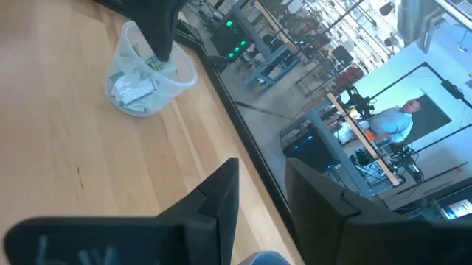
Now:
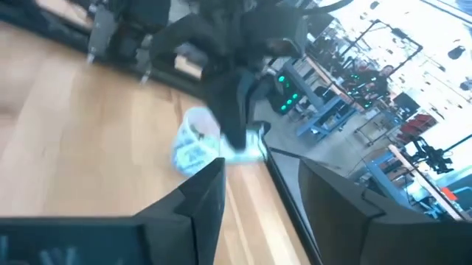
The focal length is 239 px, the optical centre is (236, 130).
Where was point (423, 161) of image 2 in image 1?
[354, 108]
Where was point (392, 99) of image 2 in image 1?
[330, 52]
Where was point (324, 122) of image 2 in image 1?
[270, 72]
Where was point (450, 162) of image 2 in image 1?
[373, 108]
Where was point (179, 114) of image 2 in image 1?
[114, 36]
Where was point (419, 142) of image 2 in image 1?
[351, 91]
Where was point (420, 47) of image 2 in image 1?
[359, 1]
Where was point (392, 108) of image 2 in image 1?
[330, 61]
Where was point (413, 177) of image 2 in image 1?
[343, 122]
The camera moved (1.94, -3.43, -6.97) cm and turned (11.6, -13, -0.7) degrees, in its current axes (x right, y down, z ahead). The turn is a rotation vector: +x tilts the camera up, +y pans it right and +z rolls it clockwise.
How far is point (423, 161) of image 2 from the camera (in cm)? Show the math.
Match in image 1: (354, 108)
Lens distortion: small
With the camera's turn undone = (354, 108) rotated by (-11.6, 13, 0.7) degrees = (432, 159)
Parallax in x = 432 - 423 = 9 px, too small to triangulate
Depth by eye ~ 264.6 cm
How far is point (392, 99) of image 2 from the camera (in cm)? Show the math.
Match in image 1: (330, 52)
Lens distortion: small
With the camera's turn undone = (330, 52) rotated by (-11.6, 13, 0.7) degrees = (394, 98)
Parallax in x = 394 - 392 = 2 px, too small to triangulate
Depth by eye ~ 341.2 cm
